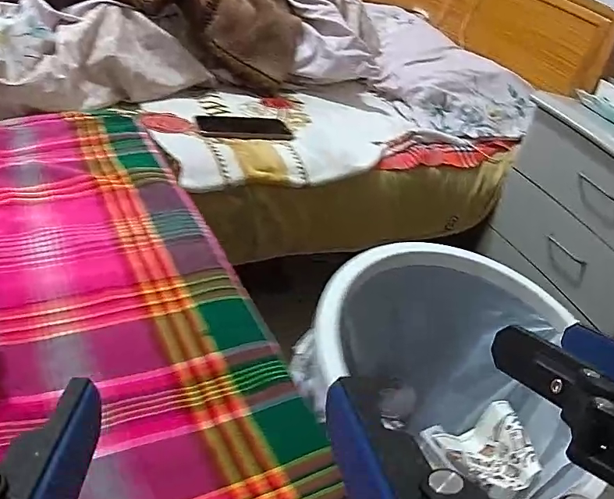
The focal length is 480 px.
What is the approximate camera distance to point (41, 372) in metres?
0.21

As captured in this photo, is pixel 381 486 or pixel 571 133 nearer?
pixel 381 486

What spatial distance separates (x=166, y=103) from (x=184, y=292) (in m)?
0.61

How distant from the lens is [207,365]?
0.814 ft

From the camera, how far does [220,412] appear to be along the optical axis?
22.8cm

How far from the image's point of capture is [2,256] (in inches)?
10.48

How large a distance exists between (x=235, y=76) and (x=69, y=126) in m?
0.55

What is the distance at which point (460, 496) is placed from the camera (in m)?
0.07

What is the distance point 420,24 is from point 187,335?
4.260 feet

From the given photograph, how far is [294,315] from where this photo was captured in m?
0.88

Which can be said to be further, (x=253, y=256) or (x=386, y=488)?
(x=253, y=256)

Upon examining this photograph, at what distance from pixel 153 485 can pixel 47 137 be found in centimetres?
34.8

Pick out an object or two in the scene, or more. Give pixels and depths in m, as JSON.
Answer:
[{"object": "plaid cloth", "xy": [141, 351], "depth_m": 0.243}]

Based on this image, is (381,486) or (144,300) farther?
(144,300)

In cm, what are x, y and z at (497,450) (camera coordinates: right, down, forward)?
(15.9, 15.5, 34.0)

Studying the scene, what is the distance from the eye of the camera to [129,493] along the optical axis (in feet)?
0.59

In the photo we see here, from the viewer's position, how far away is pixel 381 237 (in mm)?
861

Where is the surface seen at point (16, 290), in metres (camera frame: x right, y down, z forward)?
(-0.171, 0.024, 0.248)
